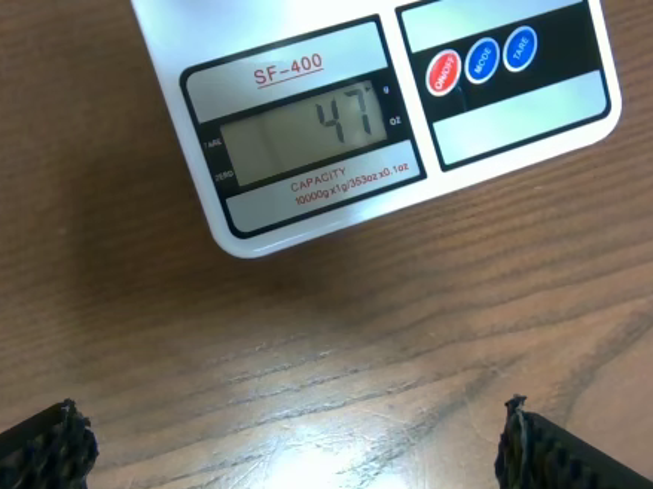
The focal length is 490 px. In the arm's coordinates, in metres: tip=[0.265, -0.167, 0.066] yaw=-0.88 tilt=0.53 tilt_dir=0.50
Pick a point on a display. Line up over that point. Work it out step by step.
Display: pixel (330, 124)
Going straight down, the gripper lands at: (272, 380)
Offset right in the image ~ 0.016 m
Offset up in the image ~ 0.083 m
Image right, in the arm's axes = (cos(yaw), sin(yaw)) = (cos(-0.88), sin(-0.88)) = (0.637, -0.771)
Image up, in the arm's axes = (-sin(yaw), cos(yaw)) = (0.771, 0.637)
Move = offset right * image right + offset up * image up = 0.016 * (0.637, -0.771) + 0.083 * (0.771, 0.637) = (0.074, 0.041) m
Target = tip + move = (0.265, -0.167) + (0.074, 0.041) = (0.339, -0.126) m
Distance to move = sqrt(0.074**2 + 0.041**2) = 0.085 m
Lined up to begin with (within 0.02 m)? 0.085 >= 0.02, so no
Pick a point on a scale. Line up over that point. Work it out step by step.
Scale: pixel (360, 104)
Going straight down, the gripper lands at: (272, 380)
Offset right in the image ~ 0.026 m
Offset up in the image ~ 0.090 m
Image right, in the arm's axes = (cos(yaw), sin(yaw)) = (cos(-0.88), sin(-0.88)) = (0.637, -0.771)
Image up, in the arm's axes = (-sin(yaw), cos(yaw)) = (0.771, 0.637)
Move = offset right * image right + offset up * image up = 0.026 * (0.637, -0.771) + 0.090 * (0.771, 0.637) = (0.086, 0.037) m
Target = tip + move = (0.265, -0.167) + (0.086, 0.037) = (0.351, -0.130) m
Distance to move = sqrt(0.086**2 + 0.037**2) = 0.094 m
Lined up to begin with (within 0.02 m)? 0.094 >= 0.02, so no
